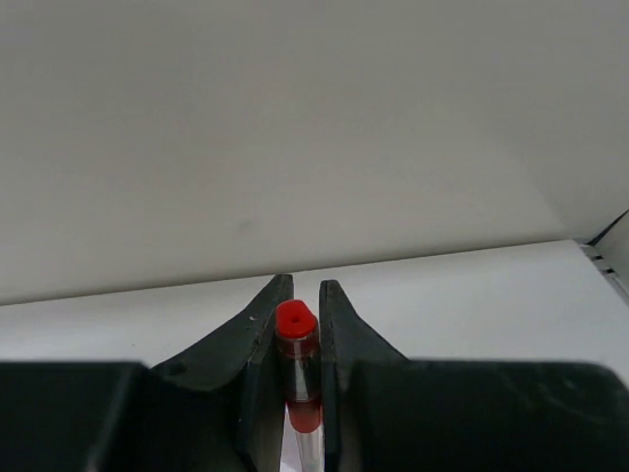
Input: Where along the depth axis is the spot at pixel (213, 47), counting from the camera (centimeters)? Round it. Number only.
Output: 28
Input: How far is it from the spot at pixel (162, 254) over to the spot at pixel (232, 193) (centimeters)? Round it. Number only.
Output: 9
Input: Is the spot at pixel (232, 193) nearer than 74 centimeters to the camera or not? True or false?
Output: True
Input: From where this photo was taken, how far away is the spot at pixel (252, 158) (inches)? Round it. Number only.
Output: 14
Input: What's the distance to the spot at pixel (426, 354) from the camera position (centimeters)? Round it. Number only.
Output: 51
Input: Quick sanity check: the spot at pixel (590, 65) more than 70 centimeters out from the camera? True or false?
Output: False
